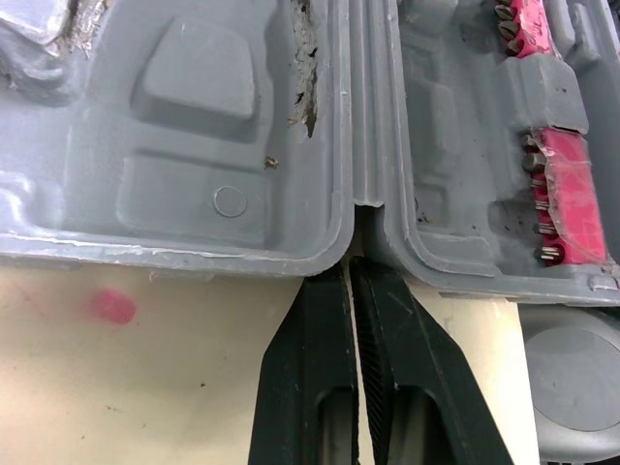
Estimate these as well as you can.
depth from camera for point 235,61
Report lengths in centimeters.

9.9 cm

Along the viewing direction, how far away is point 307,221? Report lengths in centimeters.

8.7 cm

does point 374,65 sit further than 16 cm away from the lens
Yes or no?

No

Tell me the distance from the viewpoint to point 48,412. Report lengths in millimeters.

84 mm

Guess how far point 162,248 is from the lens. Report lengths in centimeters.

6.8 cm

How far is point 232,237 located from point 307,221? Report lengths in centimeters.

2.0 cm

